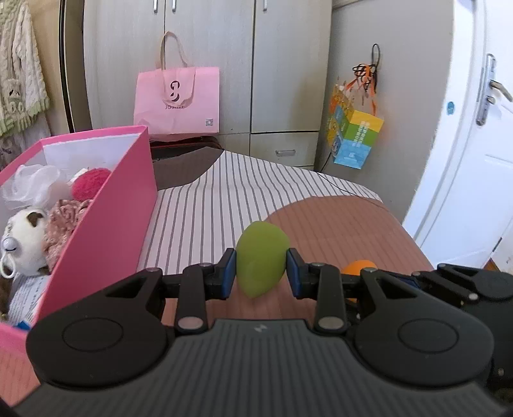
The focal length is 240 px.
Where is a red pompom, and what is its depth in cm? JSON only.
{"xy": [88, 184], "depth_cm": 22.3}
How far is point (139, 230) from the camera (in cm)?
24.6
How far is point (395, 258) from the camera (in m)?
0.262
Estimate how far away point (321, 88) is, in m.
0.987
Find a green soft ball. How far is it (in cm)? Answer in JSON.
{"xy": [262, 245], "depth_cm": 14.5}
